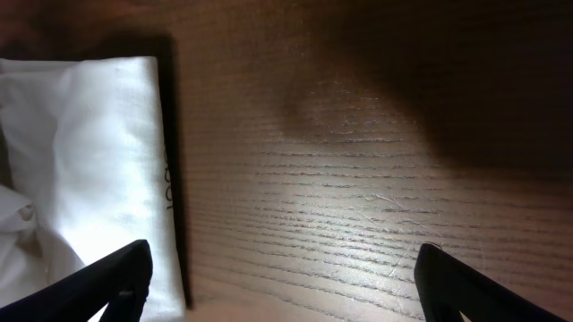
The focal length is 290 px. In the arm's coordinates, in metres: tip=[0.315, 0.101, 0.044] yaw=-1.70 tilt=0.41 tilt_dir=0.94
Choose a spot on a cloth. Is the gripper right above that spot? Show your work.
Cloth: pixel (82, 124)
Spot straight below the gripper: (324, 204)
Offset right in the picture ≈ -0.134 m
Offset up in the picture ≈ 0.036 m
Picture right, in the arm's axes = (cos(yaw), sin(yaw)) = (cos(-1.70), sin(-1.70)) = (-0.129, -0.992)
Picture up, in the arm's axes = (-sin(yaw), cos(yaw)) = (0.992, -0.129)
Move = offset right × picture right + offset up × picture up = -0.134 × (-0.129, -0.992) + 0.036 × (0.992, -0.129) = (0.053, 0.128) m
Goal = tip + move = (0.315, 0.101) + (0.053, 0.128) = (0.368, 0.229) m
Distance to move = √(0.053² + 0.128²) = 0.139 m
Lined up (within 0.02 m)? 0.139 ≥ 0.02, so no
